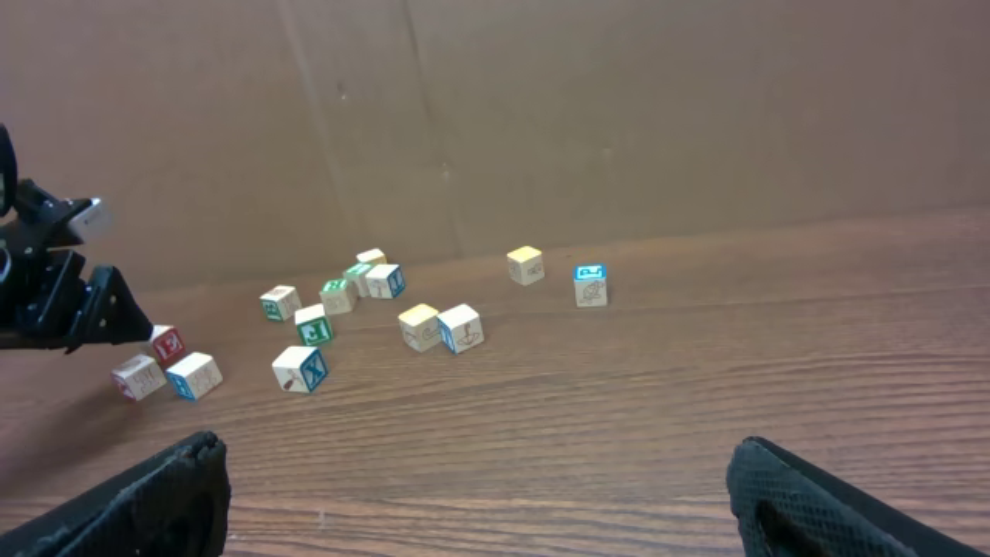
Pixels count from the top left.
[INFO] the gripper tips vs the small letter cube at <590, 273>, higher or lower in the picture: Lower.
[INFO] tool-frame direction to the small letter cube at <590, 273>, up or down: Down.
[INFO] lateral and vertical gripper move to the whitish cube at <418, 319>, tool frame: Left 69 mm, then down 159 mm.
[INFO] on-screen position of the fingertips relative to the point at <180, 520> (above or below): Above.
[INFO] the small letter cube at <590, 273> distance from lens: 483 mm.
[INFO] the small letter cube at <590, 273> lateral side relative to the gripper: Right.
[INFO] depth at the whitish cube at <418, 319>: 466 mm.
